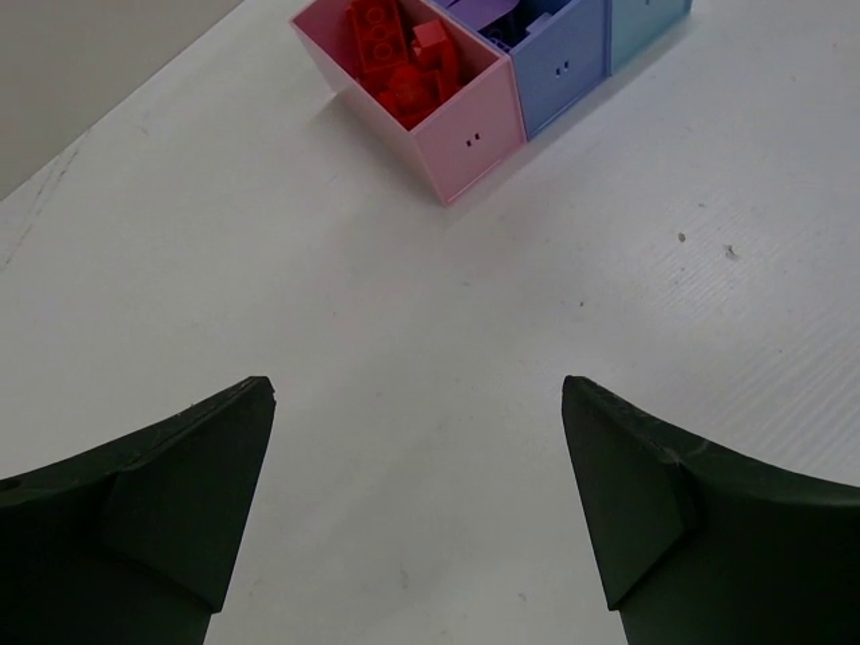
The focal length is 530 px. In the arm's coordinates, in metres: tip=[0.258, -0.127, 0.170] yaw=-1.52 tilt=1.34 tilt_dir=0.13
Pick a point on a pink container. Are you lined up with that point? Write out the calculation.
Pink container: pixel (454, 147)
Going straight down, the gripper lands at: (511, 476)
Error right in the picture ≈ -0.014 m
Error up in the picture ≈ 0.194 m
Picture right, in the arm's axes = (cos(yaw), sin(yaw)) = (cos(-1.52), sin(-1.52)) = (0.051, -0.999)
Picture up, in the arm's axes = (-sin(yaw), cos(yaw)) = (0.999, 0.051)
Move = error right × picture right + error up × picture up = -0.014 × (0.051, -0.999) + 0.194 × (0.999, 0.051) = (0.193, 0.024) m
Goal = tip + move = (0.258, -0.127) + (0.193, 0.024) = (0.451, -0.103) m
Length of the move = √(0.193² + 0.024²) = 0.194 m
Lined up (within 0.02 m)? 0.194 ≥ 0.02, so no
